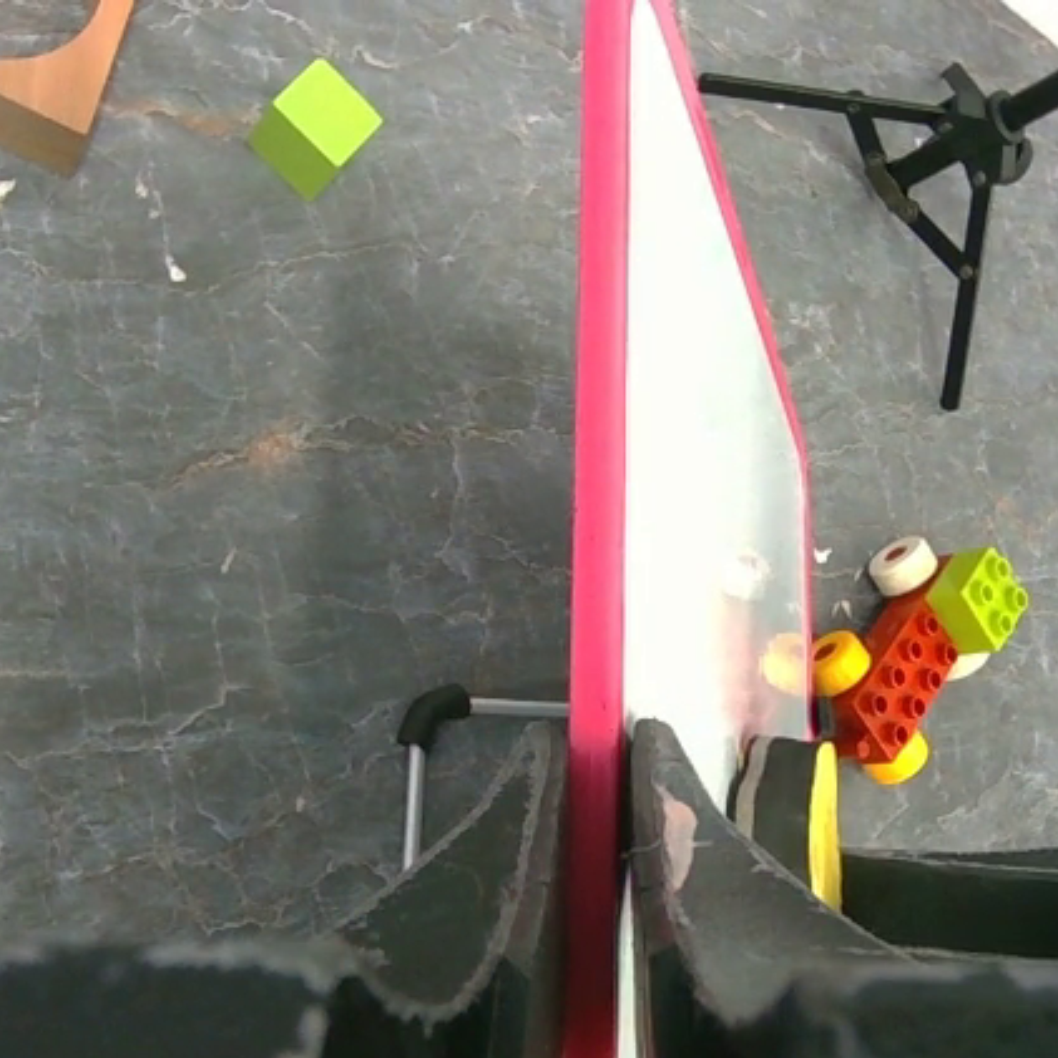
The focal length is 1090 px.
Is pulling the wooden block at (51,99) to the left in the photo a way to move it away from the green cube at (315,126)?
Yes.
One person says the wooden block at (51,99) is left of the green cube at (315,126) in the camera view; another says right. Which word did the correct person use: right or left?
Left.
